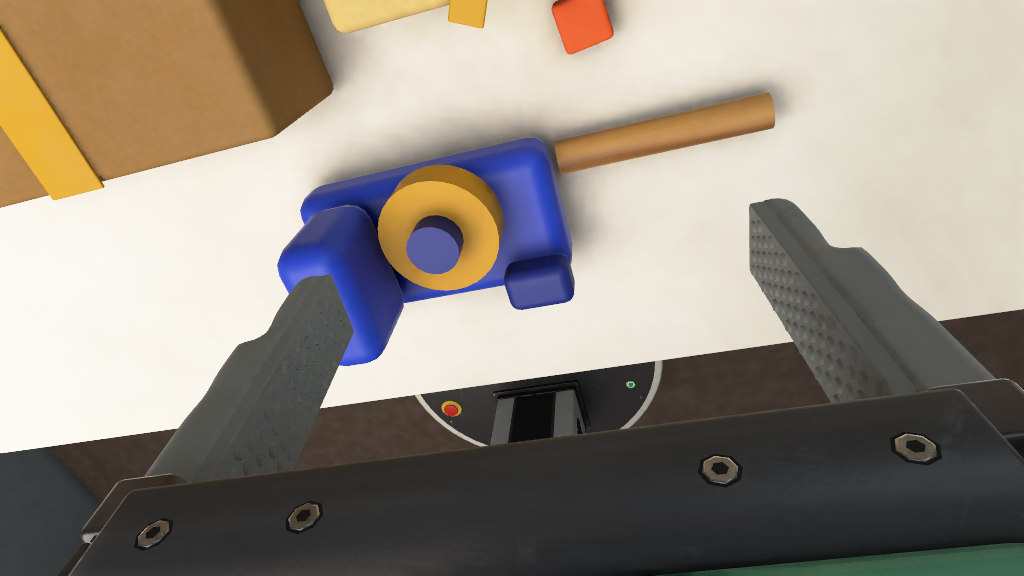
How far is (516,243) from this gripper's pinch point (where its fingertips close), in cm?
38.7

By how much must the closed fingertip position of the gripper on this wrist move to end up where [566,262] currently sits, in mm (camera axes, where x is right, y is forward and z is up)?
(41, 368, 18)

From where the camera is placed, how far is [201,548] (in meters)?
0.074

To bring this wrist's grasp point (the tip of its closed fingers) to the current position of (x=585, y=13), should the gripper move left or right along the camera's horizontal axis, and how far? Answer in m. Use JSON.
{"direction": "right", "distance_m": 0.050}

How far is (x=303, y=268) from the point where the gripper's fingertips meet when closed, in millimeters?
347

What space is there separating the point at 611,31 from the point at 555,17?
45 millimetres

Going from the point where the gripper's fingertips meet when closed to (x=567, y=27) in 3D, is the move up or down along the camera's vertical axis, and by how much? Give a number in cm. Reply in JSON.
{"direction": "up", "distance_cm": 20.0}

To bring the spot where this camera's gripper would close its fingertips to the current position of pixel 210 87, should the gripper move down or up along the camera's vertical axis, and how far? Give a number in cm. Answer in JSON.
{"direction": "up", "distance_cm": 13.5}

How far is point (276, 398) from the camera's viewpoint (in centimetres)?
13.0

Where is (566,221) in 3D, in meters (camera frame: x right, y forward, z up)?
(0.051, 0.570, 0.062)

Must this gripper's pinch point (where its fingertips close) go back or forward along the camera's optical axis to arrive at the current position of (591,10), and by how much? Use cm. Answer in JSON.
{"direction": "forward", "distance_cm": 30.4}

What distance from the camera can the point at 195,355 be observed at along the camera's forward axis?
74.0cm

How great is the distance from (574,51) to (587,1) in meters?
0.038

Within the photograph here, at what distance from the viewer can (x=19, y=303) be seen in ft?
2.373

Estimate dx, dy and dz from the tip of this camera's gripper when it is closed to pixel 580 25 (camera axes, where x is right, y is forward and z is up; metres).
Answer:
(0.047, 0.311, 0.201)

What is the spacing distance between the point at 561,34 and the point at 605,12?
37 mm

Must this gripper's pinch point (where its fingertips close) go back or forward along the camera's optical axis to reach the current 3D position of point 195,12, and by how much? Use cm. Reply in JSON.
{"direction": "forward", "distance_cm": 23.2}

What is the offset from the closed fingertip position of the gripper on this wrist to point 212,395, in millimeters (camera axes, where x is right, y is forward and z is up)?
(-69, -38, -27)

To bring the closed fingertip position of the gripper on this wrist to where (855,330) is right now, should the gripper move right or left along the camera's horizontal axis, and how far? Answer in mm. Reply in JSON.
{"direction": "right", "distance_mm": 52}

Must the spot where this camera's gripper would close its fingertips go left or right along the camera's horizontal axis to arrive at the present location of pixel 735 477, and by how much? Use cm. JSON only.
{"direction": "right", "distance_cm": 1.8}
